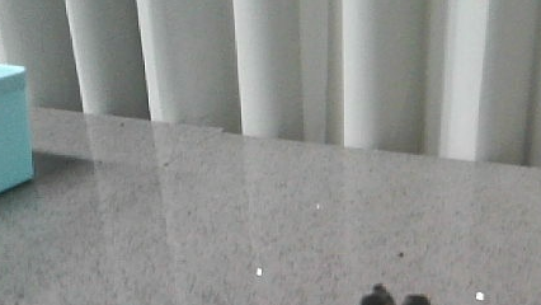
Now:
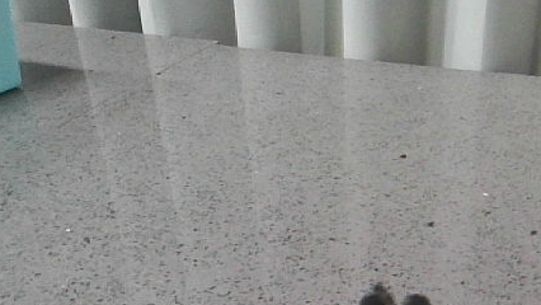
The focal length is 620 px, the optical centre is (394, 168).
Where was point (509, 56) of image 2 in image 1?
[502, 146]
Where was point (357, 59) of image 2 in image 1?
[357, 147]
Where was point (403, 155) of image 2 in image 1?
[400, 253]
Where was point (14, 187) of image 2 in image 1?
[26, 289]
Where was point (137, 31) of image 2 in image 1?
[145, 118]
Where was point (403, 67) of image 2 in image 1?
[401, 157]
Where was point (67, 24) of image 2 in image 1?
[78, 111]
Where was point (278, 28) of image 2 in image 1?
[282, 118]
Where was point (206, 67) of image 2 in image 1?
[211, 158]
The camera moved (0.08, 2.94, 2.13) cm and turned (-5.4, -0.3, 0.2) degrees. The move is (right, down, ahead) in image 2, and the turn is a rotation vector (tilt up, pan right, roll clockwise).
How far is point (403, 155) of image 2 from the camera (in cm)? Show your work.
In image 1: (400, 253)
Lens distortion: small
Without the rotation = (400, 253) rotated by (5.4, 0.3, -0.2) degrees = (403, 194)
Shift in y = 194 − 155 = 39 px
Pixels from centre = 194 − 168 = 26 px
Depth = (focal length × move down − pixels from centre × move ahead) ÷ shift = (620 × 2.94 − 26 × 2.13) ÷ 39 = (1822.8 − 55.38) ÷ 39 = 1767.42 ÷ 39 = 45.3 cm
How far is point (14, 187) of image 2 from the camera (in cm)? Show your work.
In image 1: (26, 289)
Lens distortion: small
Without the rotation = (26, 289) rotated by (5.4, 0.3, -0.2) degrees = (36, 230)
Shift in y = 230 − 187 = 43 px
Pixels from centre = 230 − 168 = 62 px
Depth = (focal length × move down − pixels from centre × move ahead) ÷ shift = (620 × 2.94 − 62 × 2.13) ÷ 43 = (1822.8 − 132.06) ÷ 43 = 1690.74 ÷ 43 = 39.3 cm
